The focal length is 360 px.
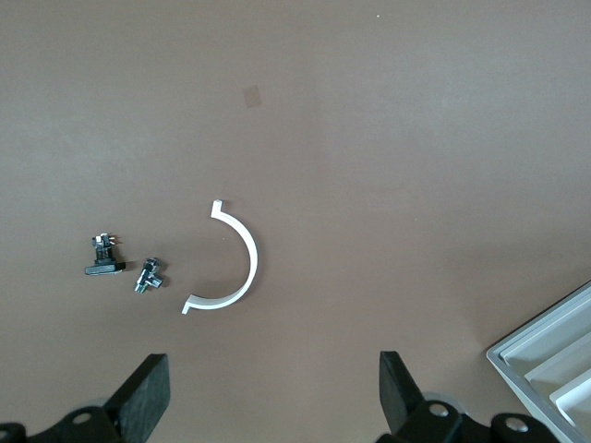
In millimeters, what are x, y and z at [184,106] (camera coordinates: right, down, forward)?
(-174, -181, 542)

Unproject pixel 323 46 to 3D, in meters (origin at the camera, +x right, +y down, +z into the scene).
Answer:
(0.037, -0.262, 0.521)

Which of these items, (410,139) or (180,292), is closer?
(410,139)

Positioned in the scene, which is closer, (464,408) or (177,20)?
(177,20)

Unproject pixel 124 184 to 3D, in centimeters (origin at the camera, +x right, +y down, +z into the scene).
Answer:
(-27.7, -6.6, 56.6)

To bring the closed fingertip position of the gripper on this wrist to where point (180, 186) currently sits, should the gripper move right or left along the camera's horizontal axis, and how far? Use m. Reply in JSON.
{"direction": "left", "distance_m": 0.176}

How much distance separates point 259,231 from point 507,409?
52.9cm

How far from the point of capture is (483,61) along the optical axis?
518 millimetres

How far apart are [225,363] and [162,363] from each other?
0.510 meters

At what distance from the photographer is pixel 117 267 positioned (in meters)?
0.572

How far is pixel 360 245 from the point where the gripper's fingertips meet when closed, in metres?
0.424

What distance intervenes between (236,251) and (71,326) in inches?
12.67

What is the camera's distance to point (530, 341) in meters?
0.569

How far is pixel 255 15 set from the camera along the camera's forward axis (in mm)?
516

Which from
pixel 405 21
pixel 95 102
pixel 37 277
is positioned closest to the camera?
pixel 405 21

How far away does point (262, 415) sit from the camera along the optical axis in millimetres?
634

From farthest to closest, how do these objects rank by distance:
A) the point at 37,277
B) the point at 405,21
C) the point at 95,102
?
the point at 37,277 → the point at 95,102 → the point at 405,21

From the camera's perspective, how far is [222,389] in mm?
627

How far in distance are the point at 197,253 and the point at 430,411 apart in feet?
1.710

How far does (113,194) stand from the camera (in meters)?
0.569

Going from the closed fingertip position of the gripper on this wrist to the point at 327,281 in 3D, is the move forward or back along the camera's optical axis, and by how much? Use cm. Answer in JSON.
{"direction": "forward", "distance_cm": 42.1}

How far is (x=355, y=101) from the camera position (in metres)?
0.534

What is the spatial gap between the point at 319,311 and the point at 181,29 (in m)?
0.485

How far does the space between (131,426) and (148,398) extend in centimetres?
1.2

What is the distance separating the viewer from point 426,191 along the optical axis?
0.555 metres

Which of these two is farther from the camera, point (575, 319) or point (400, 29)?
point (575, 319)

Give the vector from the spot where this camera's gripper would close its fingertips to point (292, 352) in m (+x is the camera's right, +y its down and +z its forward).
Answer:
(0.000, 0.154, 0.446)
